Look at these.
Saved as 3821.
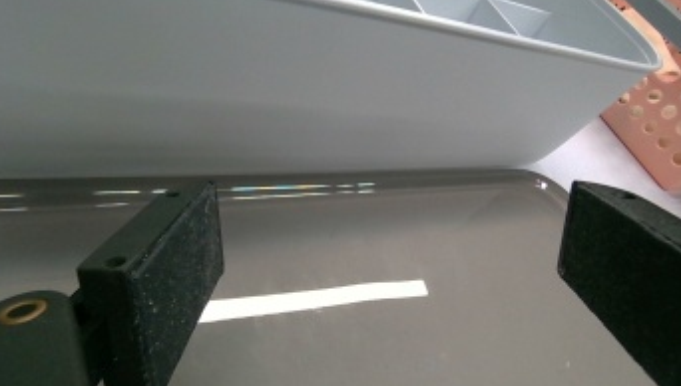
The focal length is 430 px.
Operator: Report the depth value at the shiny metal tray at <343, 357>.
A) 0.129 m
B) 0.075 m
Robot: A
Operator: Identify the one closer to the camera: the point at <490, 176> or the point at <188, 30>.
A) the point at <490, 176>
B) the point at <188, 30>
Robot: B
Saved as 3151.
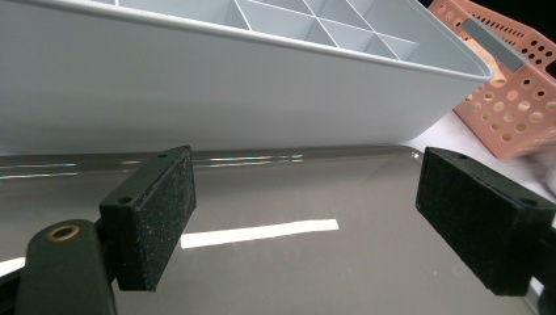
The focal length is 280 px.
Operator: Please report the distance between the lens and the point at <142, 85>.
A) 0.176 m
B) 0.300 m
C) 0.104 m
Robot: C
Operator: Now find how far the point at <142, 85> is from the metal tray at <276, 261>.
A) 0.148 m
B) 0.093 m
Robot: B
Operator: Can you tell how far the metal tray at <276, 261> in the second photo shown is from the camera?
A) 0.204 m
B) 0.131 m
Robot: B
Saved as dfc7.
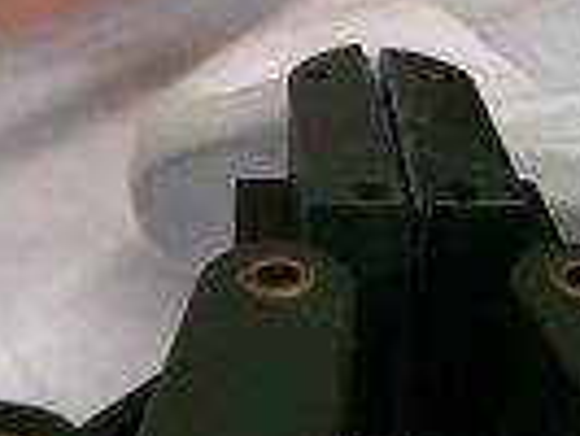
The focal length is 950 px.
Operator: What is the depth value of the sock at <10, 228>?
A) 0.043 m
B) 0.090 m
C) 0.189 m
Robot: C
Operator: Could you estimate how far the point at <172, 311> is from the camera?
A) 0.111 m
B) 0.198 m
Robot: B
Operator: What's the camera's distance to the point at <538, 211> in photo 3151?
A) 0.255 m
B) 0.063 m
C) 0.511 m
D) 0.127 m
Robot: B
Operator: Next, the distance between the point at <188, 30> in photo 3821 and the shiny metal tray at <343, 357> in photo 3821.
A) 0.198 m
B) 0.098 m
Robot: B
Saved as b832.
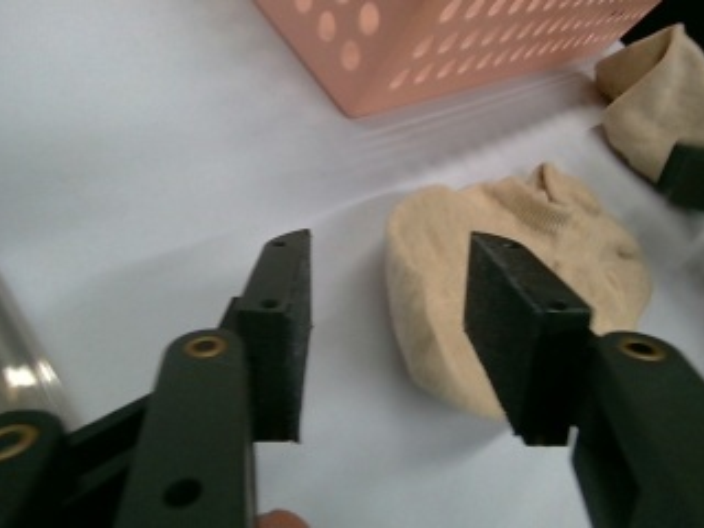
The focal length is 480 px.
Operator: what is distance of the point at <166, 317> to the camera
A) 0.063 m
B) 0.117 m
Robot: B
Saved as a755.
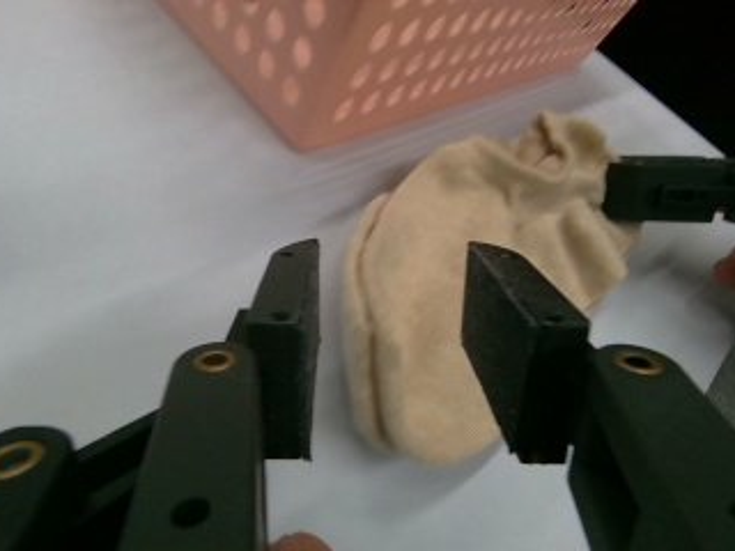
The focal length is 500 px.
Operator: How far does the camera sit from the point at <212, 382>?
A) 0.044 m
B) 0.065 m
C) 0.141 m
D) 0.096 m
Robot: B
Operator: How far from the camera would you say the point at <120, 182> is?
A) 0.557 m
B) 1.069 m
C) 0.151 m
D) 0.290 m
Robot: C
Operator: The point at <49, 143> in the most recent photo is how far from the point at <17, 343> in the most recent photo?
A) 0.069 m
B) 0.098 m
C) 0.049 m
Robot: A
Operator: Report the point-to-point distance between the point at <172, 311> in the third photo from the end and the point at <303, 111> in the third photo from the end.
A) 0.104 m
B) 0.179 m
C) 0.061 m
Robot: A
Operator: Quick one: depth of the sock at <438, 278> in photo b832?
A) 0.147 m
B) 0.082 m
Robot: A
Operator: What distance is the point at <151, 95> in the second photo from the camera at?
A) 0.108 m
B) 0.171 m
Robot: A
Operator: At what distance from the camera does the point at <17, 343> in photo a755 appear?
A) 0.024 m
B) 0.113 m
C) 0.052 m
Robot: B
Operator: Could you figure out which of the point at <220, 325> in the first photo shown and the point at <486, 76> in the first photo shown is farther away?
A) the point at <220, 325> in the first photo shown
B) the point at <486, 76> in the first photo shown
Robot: B
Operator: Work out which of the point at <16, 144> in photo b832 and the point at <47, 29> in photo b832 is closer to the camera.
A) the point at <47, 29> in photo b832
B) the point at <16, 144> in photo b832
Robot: B
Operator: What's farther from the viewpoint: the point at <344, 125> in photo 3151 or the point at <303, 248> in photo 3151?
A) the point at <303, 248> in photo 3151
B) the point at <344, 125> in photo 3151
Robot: B
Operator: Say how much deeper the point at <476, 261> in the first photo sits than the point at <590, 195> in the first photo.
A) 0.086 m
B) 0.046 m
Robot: A
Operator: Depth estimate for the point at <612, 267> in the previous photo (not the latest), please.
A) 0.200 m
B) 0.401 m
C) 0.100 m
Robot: A
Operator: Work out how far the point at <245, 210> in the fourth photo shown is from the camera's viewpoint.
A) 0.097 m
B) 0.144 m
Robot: B
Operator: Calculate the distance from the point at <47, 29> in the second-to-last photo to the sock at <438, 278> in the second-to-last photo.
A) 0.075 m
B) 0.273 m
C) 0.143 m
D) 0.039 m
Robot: C
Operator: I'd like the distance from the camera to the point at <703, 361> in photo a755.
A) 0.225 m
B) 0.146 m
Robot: A
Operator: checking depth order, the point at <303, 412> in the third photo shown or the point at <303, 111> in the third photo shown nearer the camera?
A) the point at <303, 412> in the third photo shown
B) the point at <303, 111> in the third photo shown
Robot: A
